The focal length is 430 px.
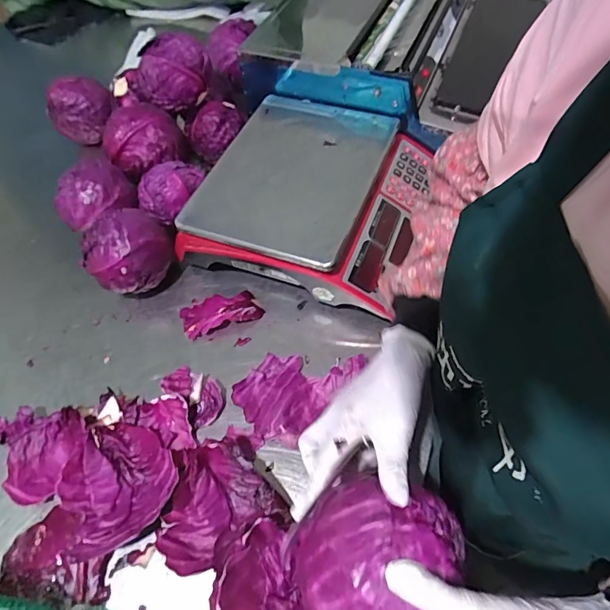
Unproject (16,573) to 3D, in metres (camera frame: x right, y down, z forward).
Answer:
(-0.282, 0.262, 0.422)

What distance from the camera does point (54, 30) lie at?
3.393 ft

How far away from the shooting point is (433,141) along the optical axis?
67.7 cm

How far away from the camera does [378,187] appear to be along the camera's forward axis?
600mm

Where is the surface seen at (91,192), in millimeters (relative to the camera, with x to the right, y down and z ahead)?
(-297, -157, 599)

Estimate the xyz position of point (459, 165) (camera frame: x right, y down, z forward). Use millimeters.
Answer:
(147, -134, 413)

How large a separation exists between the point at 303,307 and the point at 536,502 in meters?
0.370

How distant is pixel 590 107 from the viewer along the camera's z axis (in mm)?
232

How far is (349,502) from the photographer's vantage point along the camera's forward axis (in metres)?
0.353

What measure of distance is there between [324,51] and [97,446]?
2.048 feet

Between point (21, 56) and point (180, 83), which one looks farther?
point (21, 56)

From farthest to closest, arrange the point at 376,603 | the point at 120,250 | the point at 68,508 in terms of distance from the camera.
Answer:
the point at 120,250 > the point at 68,508 > the point at 376,603

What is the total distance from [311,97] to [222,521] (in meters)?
0.595

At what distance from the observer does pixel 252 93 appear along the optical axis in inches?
29.05

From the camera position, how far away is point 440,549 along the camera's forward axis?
1.052 feet

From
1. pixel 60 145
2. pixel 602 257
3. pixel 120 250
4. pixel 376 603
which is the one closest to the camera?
pixel 602 257

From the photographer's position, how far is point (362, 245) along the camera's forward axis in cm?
56.0

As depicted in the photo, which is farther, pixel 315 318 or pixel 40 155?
pixel 40 155

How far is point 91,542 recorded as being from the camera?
419mm

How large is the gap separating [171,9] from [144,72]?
0.527 metres

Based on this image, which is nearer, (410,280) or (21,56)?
(410,280)

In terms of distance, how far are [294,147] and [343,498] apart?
1.505ft

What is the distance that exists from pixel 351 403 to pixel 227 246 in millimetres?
278
